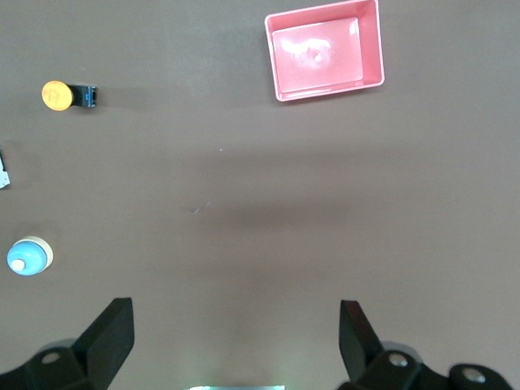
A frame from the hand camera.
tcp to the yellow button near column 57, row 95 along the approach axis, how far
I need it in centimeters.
31.4 cm
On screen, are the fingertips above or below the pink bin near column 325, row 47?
below
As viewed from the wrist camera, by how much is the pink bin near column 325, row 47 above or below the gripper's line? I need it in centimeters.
up by 21.4 cm
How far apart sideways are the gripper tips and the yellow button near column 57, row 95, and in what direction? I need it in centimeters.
left by 25.6 cm
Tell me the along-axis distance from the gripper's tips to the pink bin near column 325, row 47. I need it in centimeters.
37.7 cm
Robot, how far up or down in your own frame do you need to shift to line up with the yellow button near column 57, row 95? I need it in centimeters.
up by 13.7 cm
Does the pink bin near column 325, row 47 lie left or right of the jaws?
right
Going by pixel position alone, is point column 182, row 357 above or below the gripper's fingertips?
below
